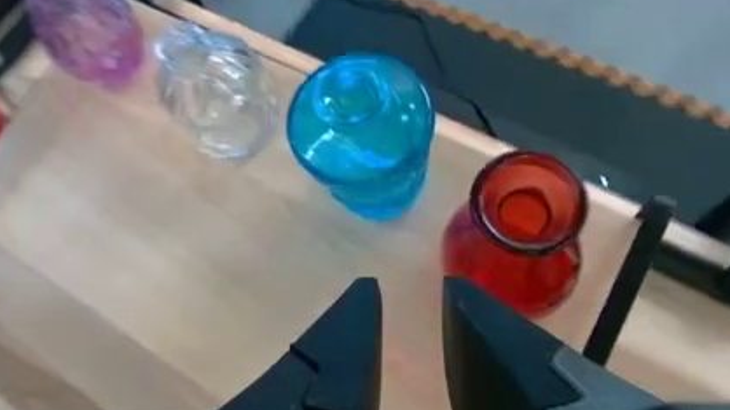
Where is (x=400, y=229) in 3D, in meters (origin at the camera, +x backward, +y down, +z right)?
(-0.325, 0.014, 0.020)

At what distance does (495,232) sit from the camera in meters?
0.211

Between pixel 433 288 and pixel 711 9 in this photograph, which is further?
pixel 711 9

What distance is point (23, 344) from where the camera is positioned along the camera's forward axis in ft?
1.623

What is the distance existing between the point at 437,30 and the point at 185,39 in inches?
51.58

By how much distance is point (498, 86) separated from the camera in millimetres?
1432

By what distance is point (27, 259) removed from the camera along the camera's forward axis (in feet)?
1.165

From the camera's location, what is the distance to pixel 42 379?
0.481 meters

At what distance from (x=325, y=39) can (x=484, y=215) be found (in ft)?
4.723

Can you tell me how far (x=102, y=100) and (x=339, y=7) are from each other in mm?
1307

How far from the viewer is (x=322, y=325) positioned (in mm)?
82

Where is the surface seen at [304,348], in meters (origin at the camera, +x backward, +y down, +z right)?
(-0.074, 0.019, -0.008)

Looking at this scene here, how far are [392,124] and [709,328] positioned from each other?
316mm

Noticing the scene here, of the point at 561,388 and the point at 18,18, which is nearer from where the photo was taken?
the point at 561,388

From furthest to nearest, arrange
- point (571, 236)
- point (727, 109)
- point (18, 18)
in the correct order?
point (727, 109)
point (18, 18)
point (571, 236)

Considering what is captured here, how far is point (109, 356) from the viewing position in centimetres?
47.9

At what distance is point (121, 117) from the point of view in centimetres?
38.2

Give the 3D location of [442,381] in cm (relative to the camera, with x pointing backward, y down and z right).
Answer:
(-29.4, 9.1, 4.0)

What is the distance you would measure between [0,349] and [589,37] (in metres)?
1.431

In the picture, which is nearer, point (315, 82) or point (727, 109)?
point (315, 82)

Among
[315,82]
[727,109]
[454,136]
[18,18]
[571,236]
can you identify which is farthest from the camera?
[727,109]

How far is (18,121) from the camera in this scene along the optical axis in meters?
0.393

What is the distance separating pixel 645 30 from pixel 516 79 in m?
0.355
